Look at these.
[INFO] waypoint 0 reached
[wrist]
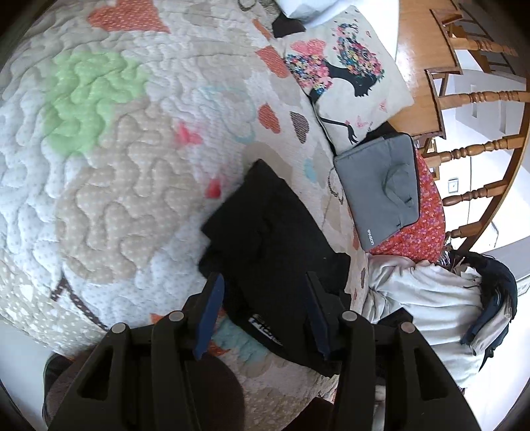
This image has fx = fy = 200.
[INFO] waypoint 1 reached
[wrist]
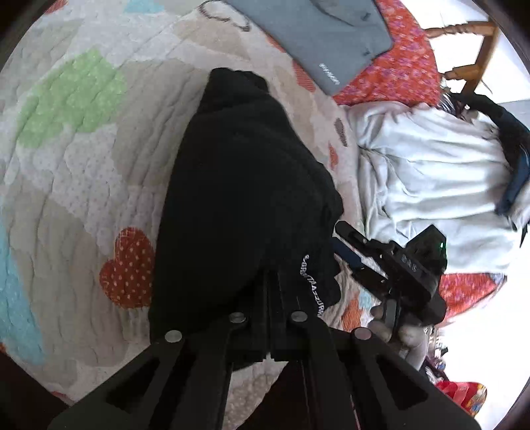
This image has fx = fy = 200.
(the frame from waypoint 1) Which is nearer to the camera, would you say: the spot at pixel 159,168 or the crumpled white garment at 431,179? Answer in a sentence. Of the two, the spot at pixel 159,168 and the crumpled white garment at 431,179, the one nearest the camera is the spot at pixel 159,168.
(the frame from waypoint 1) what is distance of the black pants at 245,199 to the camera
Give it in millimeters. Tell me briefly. The black pants at 245,199 sit 122 mm from the camera.
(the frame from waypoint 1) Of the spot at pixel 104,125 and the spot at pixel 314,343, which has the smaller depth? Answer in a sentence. Between the spot at pixel 104,125 and the spot at pixel 314,343, the one that comes first in depth is the spot at pixel 314,343.
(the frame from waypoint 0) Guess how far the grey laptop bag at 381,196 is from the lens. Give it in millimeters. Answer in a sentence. Looking through the camera, the grey laptop bag at 381,196 is about 588 mm away.
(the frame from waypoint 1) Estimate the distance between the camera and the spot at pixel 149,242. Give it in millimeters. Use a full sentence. The camera's distance to the spot at pixel 149,242 comes out to 109 mm.
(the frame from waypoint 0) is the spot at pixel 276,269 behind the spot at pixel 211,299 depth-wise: Yes.
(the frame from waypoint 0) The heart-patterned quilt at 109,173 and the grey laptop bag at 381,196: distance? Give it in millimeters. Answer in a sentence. A straight line from the heart-patterned quilt at 109,173 to the grey laptop bag at 381,196 would be 691 mm long.
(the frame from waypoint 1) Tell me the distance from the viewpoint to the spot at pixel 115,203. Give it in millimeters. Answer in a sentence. Looking through the camera, the spot at pixel 115,203 is about 95 mm away.
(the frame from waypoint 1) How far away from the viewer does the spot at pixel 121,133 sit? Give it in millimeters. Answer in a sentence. Looking through the camera, the spot at pixel 121,133 is about 101 mm away.
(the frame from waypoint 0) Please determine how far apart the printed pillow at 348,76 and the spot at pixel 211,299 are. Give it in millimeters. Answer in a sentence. As the crow flies, the printed pillow at 348,76 to the spot at pixel 211,299 is 547 mm.
